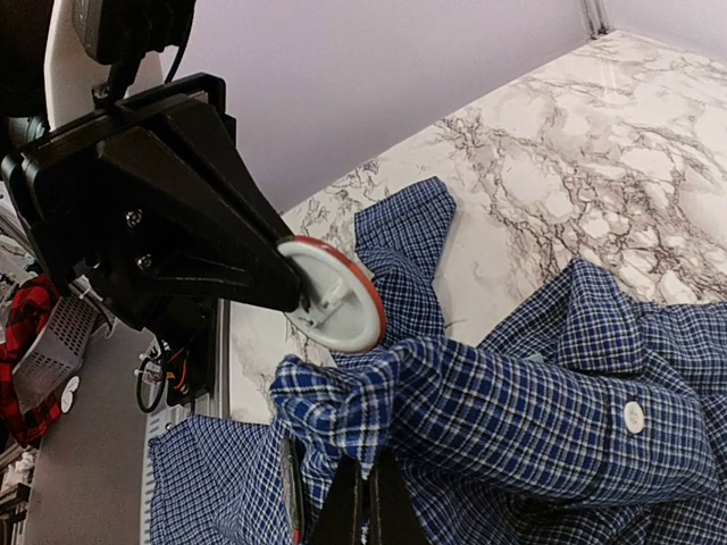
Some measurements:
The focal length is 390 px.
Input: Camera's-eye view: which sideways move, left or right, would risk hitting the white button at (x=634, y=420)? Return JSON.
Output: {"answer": "right"}
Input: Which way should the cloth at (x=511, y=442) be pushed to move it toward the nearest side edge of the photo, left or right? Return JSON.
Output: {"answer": "right"}
